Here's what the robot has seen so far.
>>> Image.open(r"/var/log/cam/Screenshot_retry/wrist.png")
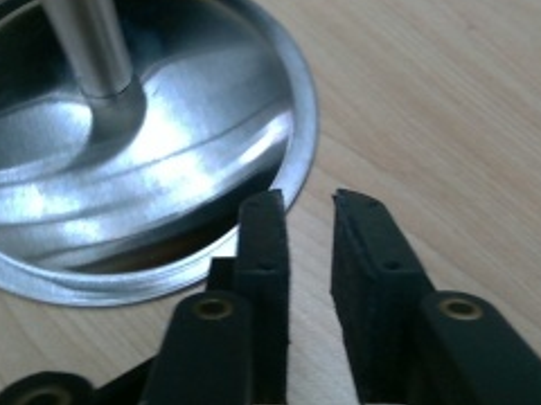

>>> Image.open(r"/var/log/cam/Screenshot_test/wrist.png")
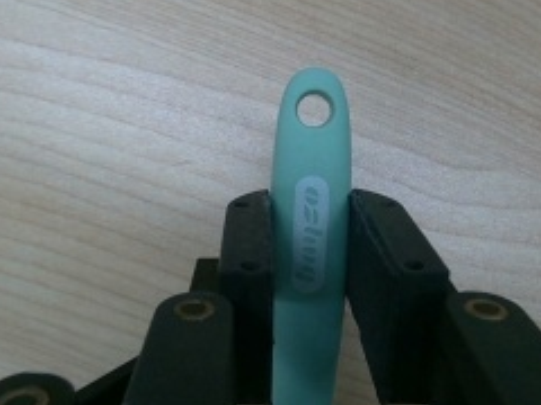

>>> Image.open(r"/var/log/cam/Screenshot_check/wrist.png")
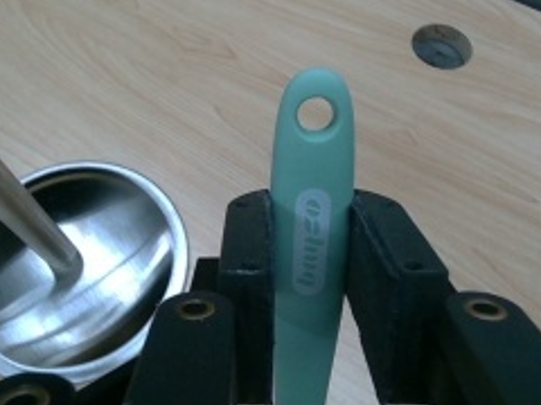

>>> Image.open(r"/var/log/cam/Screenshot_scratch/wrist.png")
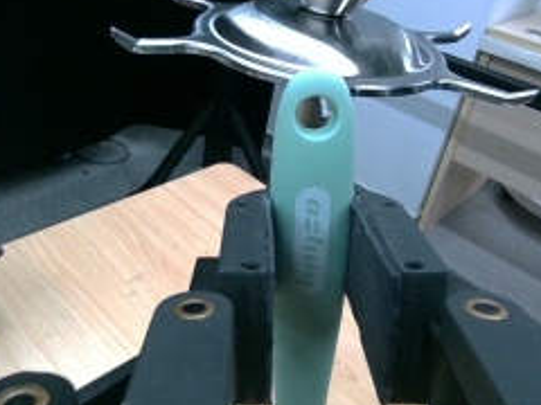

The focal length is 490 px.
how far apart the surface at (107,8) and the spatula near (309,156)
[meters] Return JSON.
{"answer_m": 1.712}

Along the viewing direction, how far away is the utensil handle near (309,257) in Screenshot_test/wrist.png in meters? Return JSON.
{"answer_m": 0.100}

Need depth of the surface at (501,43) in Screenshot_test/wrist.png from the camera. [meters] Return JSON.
{"answer_m": 0.139}

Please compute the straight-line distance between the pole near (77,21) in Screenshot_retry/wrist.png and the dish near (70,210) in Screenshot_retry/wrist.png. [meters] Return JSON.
{"answer_m": 0.060}

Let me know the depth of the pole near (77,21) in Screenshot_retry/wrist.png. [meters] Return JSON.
{"answer_m": 0.135}

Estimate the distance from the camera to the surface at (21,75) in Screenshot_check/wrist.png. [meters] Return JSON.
{"answer_m": 0.375}

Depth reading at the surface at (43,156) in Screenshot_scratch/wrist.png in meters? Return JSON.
{"answer_m": 1.708}

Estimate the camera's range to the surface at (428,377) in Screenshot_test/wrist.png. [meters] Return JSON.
{"answer_m": 0.079}

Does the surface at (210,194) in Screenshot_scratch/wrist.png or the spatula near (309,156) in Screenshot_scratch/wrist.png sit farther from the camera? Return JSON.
{"answer": "surface at (210,194) in Screenshot_scratch/wrist.png"}

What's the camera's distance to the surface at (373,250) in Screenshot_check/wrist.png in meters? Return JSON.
{"answer_m": 0.085}

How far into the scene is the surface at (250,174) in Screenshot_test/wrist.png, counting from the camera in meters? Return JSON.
{"answer_m": 0.139}

